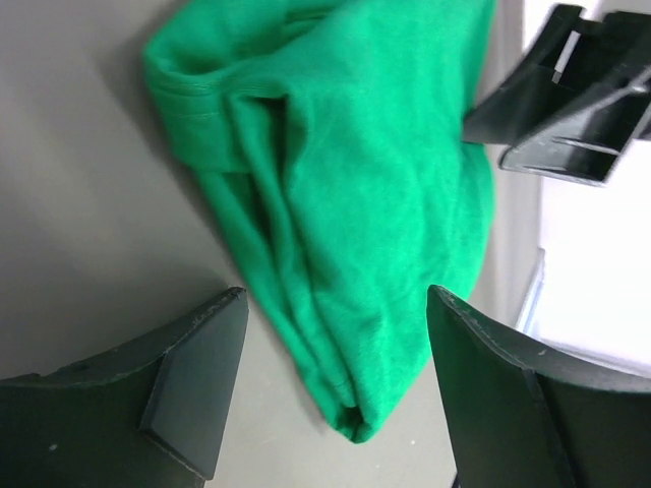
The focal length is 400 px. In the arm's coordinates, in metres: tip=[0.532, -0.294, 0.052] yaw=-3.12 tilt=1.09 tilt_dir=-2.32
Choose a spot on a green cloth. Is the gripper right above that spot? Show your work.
Green cloth: at (312, 112)
Where the gripper would land: (306, 289)
Gap right in the picture ≈ -0.026 m
Gap up in the picture ≈ 0.063 m
Picture right, in the arm's axes = (cos(yaw), sin(yaw)) = (cos(-3.12), sin(-3.12)) = (-1.000, -0.022)
Picture up, in the arm's axes = (-sin(yaw), cos(yaw)) = (0.022, -1.000)
Move = gap right × picture right + gap up × picture up = -0.026 × (-1.000, -0.022) + 0.063 × (0.022, -1.000) = (0.027, -0.062) m
New position = tip + move = (0.532, -0.294) + (0.027, -0.062) = (0.559, -0.356) m
Distance to move = √(0.027² + (-0.062)²) = 0.068 m
Lined up (within 0.02 m)? 0.068 ≥ 0.02, so no
